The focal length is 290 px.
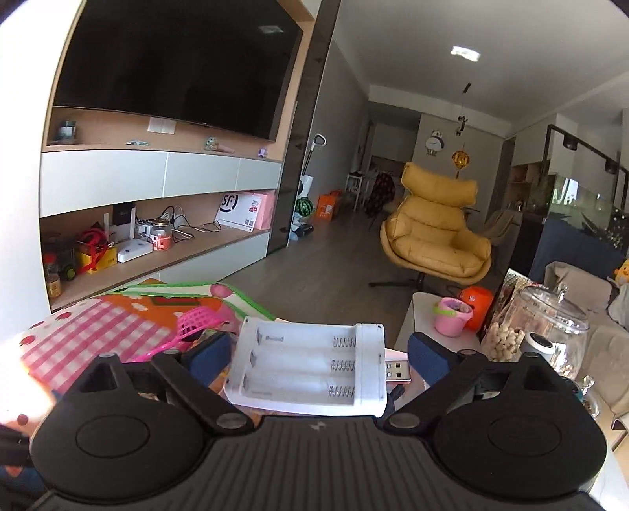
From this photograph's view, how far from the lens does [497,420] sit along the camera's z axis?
0.166 feet

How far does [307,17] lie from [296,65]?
459 mm

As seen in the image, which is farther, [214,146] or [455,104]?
[455,104]

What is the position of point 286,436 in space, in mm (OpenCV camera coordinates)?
(-6, 35, 53)

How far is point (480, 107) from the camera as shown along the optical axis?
13.191 ft

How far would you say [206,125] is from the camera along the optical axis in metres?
1.316

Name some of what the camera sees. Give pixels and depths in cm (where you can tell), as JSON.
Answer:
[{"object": "white charger", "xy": [306, 365]}, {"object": "dark TV", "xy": [177, 63], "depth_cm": 95.8}]

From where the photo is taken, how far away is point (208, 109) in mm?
1283

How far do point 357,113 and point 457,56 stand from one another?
2.214 meters

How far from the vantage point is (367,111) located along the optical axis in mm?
5270

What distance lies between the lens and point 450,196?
211.7cm

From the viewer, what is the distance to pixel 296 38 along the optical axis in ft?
5.522

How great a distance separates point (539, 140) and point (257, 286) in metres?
4.061

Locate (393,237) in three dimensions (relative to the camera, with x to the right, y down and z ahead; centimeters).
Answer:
(46.4, -17.2, 176.1)

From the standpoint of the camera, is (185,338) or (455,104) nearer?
(185,338)

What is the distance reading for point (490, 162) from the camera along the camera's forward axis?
450.9 centimetres

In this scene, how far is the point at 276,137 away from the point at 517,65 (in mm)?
2948

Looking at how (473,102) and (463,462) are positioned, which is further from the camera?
(473,102)
